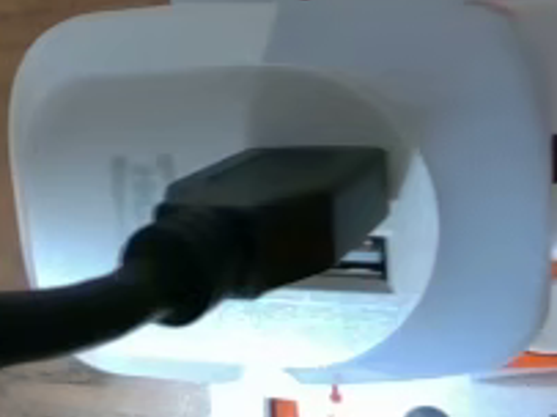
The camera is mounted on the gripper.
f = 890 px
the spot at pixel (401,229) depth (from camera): 10.1 cm
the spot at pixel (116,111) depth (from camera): 10.9 cm
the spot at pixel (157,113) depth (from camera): 10.7 cm
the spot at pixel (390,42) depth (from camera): 10.3 cm
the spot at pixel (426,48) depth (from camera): 10.2 cm
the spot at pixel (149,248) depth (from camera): 6.8 cm
